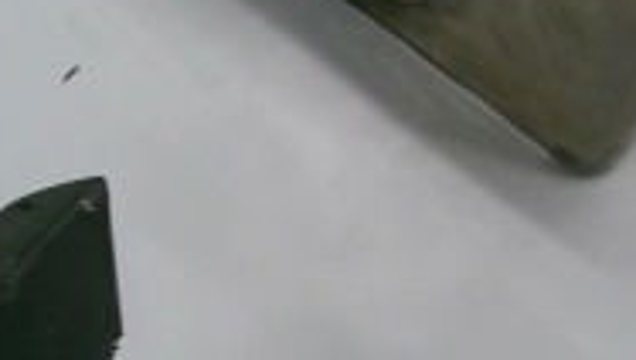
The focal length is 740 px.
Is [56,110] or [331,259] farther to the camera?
[56,110]

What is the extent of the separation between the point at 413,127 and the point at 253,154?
4.4 centimetres

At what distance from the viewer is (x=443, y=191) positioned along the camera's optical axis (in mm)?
195

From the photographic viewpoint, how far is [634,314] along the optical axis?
178 millimetres

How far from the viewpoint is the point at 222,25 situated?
22.0cm

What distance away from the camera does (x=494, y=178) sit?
19.6 cm

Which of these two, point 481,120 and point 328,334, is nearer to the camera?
point 328,334

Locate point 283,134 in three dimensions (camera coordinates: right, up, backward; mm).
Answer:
(-9, 13, -203)

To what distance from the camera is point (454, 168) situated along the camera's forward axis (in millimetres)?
197

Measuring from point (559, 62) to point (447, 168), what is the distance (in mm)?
44

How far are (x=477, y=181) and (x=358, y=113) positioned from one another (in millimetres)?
38

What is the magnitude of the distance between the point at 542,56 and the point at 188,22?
10.5 cm

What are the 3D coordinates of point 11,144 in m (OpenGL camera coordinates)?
(-0.082, 0.010, -0.204)

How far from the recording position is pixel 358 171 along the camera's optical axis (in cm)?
19.7

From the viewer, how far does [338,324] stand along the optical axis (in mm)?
179

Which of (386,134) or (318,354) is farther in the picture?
(386,134)

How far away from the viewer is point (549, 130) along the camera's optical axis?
0.189 m

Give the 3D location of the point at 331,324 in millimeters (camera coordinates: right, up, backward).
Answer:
(4, -35, -179)

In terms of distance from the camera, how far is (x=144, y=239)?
7.50 inches

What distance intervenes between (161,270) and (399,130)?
7.3 centimetres

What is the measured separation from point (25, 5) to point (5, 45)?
0.015 meters
